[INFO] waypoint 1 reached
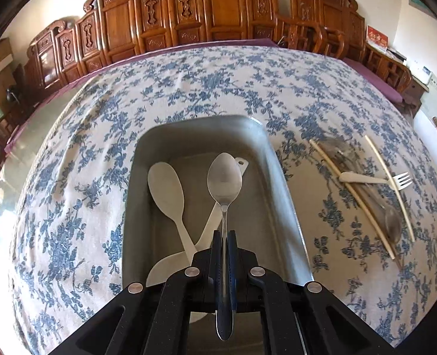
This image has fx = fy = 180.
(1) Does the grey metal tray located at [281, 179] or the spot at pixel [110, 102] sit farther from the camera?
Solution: The spot at pixel [110, 102].
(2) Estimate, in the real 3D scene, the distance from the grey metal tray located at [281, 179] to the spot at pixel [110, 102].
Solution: Approx. 38.3cm.
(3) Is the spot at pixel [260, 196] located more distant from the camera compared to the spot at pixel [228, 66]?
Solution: No.
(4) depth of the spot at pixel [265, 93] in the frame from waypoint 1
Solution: Approx. 29.9cm.
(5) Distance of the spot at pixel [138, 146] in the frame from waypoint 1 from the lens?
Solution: Approx. 15.8cm.
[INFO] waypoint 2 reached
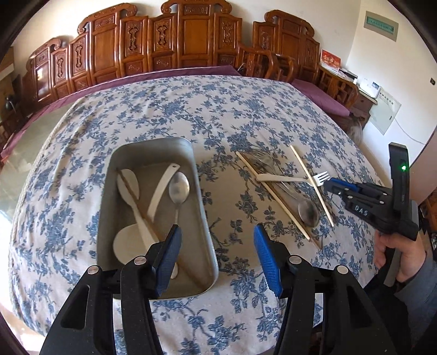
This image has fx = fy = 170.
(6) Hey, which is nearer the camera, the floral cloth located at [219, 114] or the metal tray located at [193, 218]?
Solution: The metal tray.
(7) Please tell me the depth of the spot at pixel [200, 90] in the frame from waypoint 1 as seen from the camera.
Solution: Approx. 31.1cm.
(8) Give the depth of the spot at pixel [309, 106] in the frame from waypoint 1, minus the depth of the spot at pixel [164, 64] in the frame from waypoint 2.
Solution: -67.7cm.
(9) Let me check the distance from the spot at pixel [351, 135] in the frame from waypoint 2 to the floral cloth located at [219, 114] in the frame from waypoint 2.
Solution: Approx. 167.9cm.
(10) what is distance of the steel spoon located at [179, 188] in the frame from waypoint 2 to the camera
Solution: Approx. 23.5cm.
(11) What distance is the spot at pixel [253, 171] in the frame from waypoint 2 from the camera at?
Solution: Approx. 28.0cm.
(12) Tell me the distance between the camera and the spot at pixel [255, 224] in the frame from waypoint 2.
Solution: Approx. 22.5cm.
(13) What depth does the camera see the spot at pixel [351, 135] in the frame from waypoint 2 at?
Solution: Approx. 127.7cm.
